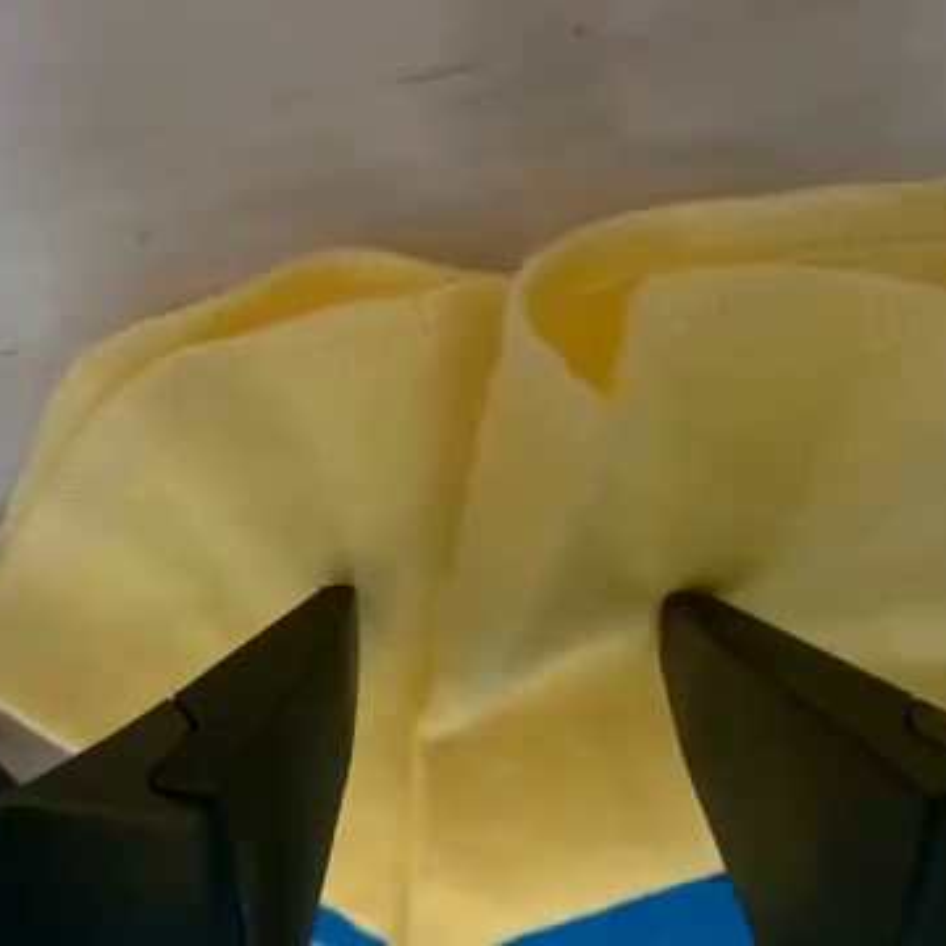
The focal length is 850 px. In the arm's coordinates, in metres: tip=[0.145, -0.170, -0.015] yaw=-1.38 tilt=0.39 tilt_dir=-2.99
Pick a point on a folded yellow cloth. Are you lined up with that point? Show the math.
Folded yellow cloth: pixel (653, 500)
Going straight down, the gripper lands at: (522, 629)
Error right in the image ≈ 0.013 m
Error up in the image ≈ 0.022 m
Image right, in the arm's axes = (cos(yaw), sin(yaw)) = (cos(-1.38), sin(-1.38)) = (0.190, -0.982)
Image up, in the arm's axes = (-sin(yaw), cos(yaw)) = (0.982, 0.190)
Move = error right × image right + error up × image up = 0.013 × (0.190, -0.982) + 0.022 × (0.982, 0.190) = (0.024, -0.009) m
New position = tip + move = (0.145, -0.170) + (0.024, -0.009) = (0.169, -0.179) m
Distance to move = √(0.024² + (-0.009)²) = 0.026 m
Lined up (within 0.02 m)? 0.026 ≥ 0.02, so no
